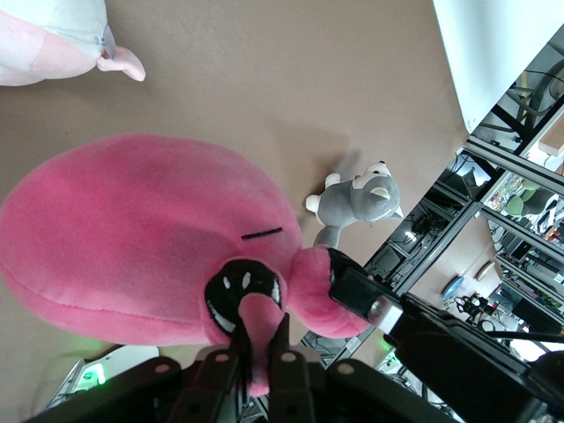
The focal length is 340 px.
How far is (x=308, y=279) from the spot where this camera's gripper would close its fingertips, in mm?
67

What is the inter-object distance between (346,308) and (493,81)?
3.533 ft

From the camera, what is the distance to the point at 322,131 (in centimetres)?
69.7

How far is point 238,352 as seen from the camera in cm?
12.3

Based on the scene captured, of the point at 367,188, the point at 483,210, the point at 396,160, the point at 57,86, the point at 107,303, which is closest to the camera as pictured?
the point at 107,303

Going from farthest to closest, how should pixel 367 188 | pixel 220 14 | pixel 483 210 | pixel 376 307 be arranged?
pixel 483 210 → pixel 367 188 → pixel 220 14 → pixel 376 307

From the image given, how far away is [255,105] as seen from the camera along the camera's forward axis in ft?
1.865

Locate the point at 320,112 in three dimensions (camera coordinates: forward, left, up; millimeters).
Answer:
(664, -69, 200)

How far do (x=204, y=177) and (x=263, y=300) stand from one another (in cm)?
8.2

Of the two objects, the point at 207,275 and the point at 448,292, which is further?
the point at 448,292

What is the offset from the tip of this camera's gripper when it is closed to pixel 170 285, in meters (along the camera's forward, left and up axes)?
(0.010, 0.048, 0.027)

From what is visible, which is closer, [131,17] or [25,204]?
[25,204]

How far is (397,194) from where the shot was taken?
2.417ft

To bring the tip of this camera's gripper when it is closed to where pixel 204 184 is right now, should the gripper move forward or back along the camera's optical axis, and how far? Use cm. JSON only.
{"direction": "forward", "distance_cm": 2.5}

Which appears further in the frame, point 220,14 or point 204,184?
point 220,14

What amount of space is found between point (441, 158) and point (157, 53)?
940 mm

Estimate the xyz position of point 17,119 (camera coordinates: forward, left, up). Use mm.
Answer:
(389, 308, 110)

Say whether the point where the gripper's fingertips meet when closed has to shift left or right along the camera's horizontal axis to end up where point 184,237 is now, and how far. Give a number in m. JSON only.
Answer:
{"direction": "left", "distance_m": 0.043}

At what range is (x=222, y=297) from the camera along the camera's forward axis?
0.504 feet

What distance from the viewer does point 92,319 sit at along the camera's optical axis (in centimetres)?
17.0

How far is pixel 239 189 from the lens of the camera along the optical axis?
0.195m

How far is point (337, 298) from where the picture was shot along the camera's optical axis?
0.233 m

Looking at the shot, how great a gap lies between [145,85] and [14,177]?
19.8 centimetres

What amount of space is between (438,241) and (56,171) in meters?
1.789

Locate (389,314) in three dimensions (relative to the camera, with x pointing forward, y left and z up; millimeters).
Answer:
(233, -71, -68)

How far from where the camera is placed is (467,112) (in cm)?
102.1

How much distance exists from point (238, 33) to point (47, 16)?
297 millimetres
